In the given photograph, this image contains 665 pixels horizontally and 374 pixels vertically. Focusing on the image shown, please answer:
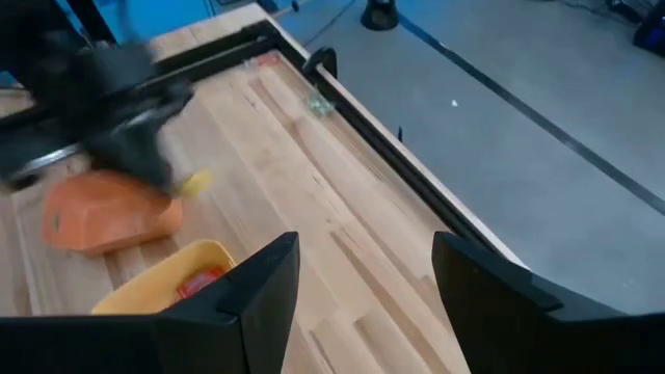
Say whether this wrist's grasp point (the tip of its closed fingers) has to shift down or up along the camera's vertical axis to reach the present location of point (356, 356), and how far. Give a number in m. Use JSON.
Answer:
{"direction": "down", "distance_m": 0.174}

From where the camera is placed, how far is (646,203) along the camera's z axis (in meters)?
1.58

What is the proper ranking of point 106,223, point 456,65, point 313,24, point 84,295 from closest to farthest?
1. point 84,295
2. point 106,223
3. point 456,65
4. point 313,24

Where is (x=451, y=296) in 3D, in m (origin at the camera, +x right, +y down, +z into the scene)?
(0.031, 0.030, 0.092)

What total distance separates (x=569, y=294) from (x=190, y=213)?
0.49 meters

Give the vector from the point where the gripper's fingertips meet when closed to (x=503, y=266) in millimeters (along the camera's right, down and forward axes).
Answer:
(28, 0, -31)

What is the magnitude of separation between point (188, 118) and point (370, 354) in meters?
0.48

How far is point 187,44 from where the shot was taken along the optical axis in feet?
2.29

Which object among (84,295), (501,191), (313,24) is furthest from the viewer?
(313,24)

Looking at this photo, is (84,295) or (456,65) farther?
(456,65)

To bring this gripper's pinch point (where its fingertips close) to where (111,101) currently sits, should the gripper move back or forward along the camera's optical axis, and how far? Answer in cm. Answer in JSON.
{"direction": "forward", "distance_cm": 17.5}

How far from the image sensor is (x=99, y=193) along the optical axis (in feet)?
1.57

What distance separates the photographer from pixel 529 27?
94.14 inches

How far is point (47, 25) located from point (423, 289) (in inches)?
17.93

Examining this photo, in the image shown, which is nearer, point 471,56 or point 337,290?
point 337,290

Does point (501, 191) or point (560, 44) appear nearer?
point (501, 191)

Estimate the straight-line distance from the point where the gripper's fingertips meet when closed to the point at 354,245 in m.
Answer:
0.35

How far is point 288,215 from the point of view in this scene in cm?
48.3

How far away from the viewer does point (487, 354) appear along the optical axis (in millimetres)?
75

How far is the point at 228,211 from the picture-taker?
486 millimetres

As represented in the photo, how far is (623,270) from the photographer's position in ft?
4.57

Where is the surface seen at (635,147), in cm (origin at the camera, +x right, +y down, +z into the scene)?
(157.4, -21.9, 177.1)

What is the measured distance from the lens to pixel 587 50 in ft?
7.36

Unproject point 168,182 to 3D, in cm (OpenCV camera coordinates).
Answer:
(-16.6, -0.6, 32.8)

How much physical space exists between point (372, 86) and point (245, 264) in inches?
81.05

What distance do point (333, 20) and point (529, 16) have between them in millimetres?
1451

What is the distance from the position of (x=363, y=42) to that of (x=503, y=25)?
103.9 centimetres
